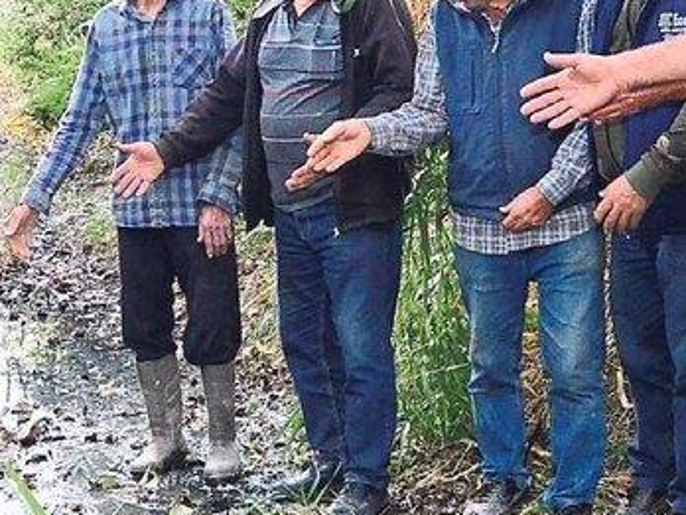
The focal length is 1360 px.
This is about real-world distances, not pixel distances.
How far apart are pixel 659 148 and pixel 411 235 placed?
1.43 m

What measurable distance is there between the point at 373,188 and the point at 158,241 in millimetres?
1001

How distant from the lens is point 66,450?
531 centimetres

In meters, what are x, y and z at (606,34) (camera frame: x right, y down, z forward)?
(0.70, -0.59, 3.57)

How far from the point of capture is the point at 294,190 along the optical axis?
3967 millimetres

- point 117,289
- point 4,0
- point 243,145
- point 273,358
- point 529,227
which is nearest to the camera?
point 529,227

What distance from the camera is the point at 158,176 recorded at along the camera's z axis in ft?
14.5

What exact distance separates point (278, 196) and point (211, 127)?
0.38 m

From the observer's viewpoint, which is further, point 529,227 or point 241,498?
point 241,498

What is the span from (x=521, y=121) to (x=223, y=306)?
4.51 feet

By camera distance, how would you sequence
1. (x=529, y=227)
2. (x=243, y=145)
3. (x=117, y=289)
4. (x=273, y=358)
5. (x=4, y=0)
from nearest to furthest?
(x=529, y=227), (x=243, y=145), (x=273, y=358), (x=117, y=289), (x=4, y=0)

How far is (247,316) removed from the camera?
686cm

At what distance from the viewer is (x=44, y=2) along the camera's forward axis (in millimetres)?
13246

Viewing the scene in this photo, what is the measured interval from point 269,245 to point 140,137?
2.67 m

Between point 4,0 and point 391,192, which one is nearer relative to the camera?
point 391,192

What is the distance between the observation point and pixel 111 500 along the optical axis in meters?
4.65

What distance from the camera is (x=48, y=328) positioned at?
7.48 metres

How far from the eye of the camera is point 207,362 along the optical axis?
465 centimetres

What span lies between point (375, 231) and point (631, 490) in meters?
1.06

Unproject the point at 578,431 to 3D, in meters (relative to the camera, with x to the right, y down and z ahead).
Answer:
(0.66, 0.49, 3.80)

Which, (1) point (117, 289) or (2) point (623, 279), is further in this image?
(1) point (117, 289)

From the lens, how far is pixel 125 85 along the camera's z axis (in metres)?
4.57

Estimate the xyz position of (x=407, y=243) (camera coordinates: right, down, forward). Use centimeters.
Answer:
(22, -5, 470)
